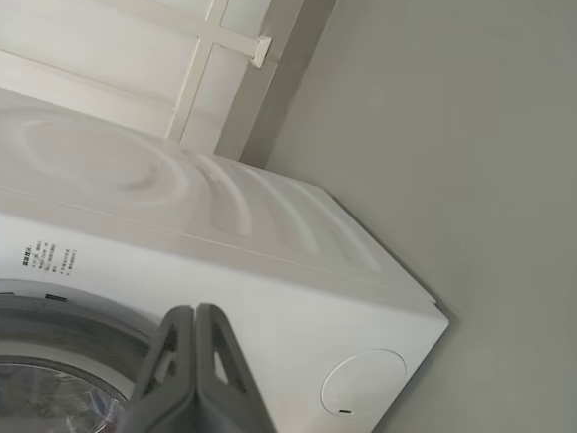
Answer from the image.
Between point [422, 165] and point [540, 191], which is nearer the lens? point [540, 191]
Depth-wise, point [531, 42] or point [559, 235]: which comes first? point [559, 235]
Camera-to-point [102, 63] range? 1.051m
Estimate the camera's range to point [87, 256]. 0.390m
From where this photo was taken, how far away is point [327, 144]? 0.982m
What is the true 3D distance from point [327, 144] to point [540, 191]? 0.472m
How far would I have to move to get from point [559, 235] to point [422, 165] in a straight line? 0.238m
